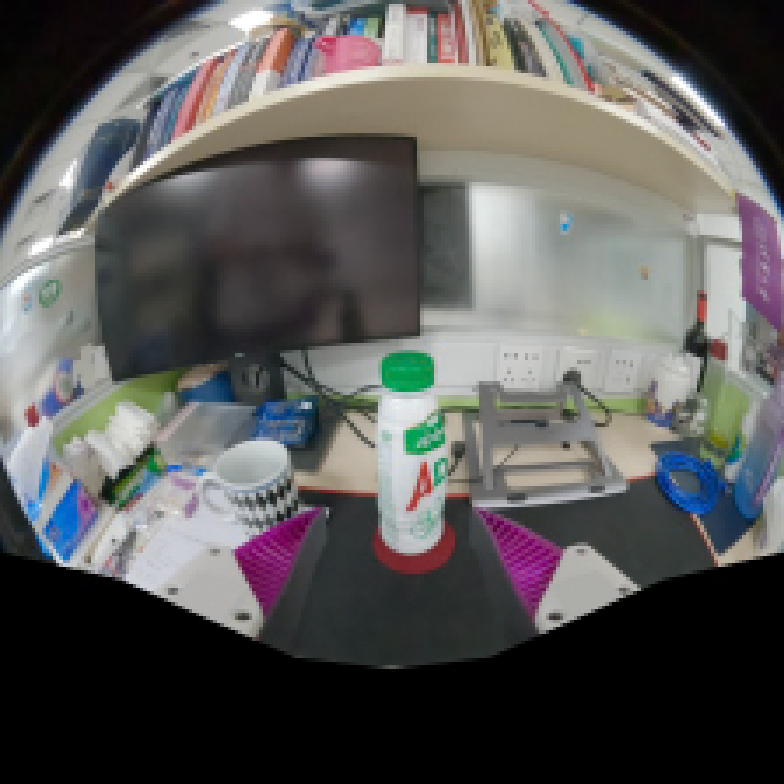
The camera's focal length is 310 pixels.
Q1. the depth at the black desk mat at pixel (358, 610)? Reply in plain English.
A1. The distance from the camera to the black desk mat at pixel (358, 610) is 225 mm.

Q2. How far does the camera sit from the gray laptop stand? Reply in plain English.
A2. From the viewpoint of this photo, the gray laptop stand is 462 mm away.

